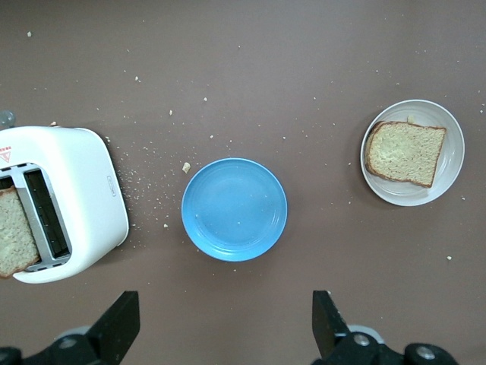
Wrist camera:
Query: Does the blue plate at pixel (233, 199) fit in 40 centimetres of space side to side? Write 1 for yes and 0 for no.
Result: 1
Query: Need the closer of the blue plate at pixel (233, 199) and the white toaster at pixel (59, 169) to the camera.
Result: the white toaster
